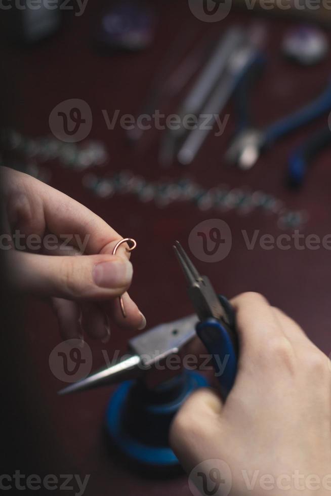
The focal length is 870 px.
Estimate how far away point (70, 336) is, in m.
0.42
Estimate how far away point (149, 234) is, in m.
0.52
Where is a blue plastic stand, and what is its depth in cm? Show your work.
Pixel: (148, 417)
Edges: (123, 452), (185, 370)
Apparent size = √((185 − 123)² + (452 − 370)²) = 103 px
Physical size ≈ 4.7 cm
Distance from the camera = focal length × physical size ÷ apparent size = 870 × 4.7 ÷ 103 = 39.7 cm
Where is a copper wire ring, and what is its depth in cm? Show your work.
Pixel: (128, 250)
Edges: (123, 316), (126, 238)
Apparent size = √((126 − 123)² + (316 − 238)²) = 78 px
Physical size ≈ 3.4 cm
Distance from the camera = focal length × physical size ÷ apparent size = 870 × 3.4 ÷ 78 = 37.9 cm
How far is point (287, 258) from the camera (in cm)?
50.1
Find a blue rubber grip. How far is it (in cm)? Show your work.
Pixel: (220, 350)
Edges: (211, 318), (230, 390)
Apparent size = √((230 − 211)² + (390 − 318)²) = 74 px
Physical size ≈ 3.0 cm
Distance from the camera = focal length × physical size ÷ apparent size = 870 × 3.0 ÷ 74 = 35.3 cm
